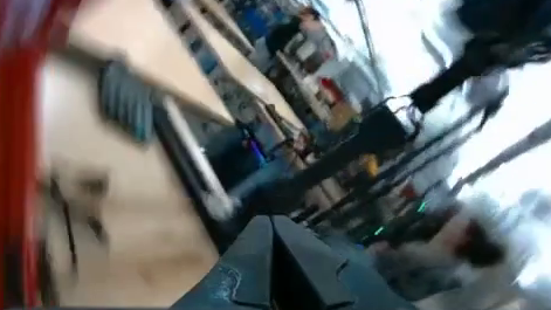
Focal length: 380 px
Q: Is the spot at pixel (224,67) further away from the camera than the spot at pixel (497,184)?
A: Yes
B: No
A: B
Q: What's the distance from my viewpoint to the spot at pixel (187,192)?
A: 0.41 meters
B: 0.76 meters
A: B
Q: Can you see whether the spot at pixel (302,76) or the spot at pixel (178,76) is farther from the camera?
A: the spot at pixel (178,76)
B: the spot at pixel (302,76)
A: B
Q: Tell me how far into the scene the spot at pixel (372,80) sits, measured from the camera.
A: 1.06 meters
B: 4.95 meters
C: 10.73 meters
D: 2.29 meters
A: B
